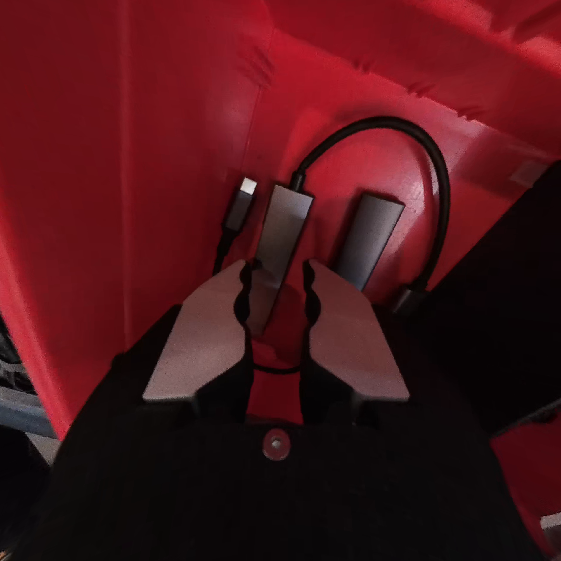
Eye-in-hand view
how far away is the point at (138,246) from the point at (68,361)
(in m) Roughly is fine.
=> 0.04m.
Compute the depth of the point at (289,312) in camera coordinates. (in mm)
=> 168mm.
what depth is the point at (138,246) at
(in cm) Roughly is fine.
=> 7cm.
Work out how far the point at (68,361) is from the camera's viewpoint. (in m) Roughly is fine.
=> 0.06m.
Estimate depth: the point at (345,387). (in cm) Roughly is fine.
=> 6cm.
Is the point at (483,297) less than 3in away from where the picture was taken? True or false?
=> False.
